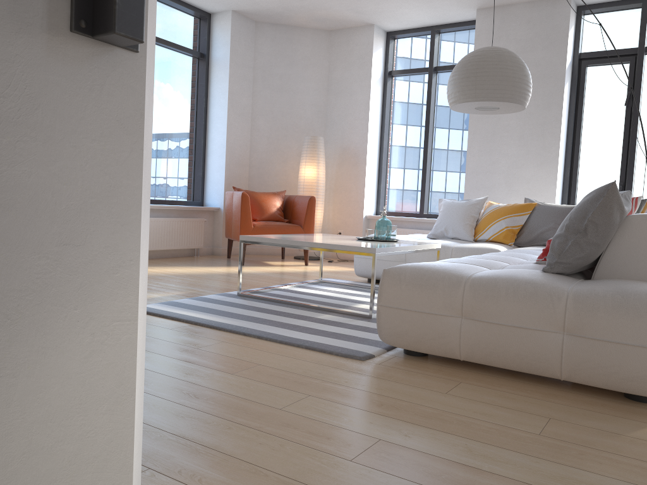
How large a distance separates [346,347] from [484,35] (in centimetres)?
489

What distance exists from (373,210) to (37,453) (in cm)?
673

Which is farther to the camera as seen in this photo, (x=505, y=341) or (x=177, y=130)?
(x=177, y=130)

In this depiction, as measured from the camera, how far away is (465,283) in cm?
242

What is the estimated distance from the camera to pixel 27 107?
76 centimetres

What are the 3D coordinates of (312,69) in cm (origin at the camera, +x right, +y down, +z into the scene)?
(-15, -227, 737)

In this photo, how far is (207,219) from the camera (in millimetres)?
6945

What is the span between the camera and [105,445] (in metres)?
0.91

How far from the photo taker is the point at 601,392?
2.23 metres

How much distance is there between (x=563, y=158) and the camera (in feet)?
20.1

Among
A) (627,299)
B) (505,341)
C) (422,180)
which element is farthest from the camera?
(422,180)

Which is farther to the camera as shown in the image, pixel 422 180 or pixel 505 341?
pixel 422 180

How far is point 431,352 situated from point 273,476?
1.27 meters

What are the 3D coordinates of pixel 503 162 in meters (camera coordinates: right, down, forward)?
(2.00, -0.89, 6.23)

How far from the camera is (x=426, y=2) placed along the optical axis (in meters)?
6.23

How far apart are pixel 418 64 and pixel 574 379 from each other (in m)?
5.78

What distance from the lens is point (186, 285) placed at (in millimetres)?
4455

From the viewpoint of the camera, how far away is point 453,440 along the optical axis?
1685 mm

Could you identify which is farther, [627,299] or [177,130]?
[177,130]

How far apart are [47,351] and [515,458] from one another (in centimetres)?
130

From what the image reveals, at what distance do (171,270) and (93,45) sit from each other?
4.63 metres

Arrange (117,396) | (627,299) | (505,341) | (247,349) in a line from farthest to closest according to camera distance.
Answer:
1. (247,349)
2. (505,341)
3. (627,299)
4. (117,396)

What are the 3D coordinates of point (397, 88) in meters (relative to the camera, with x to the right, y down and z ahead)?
(0.98, -2.03, 7.39)
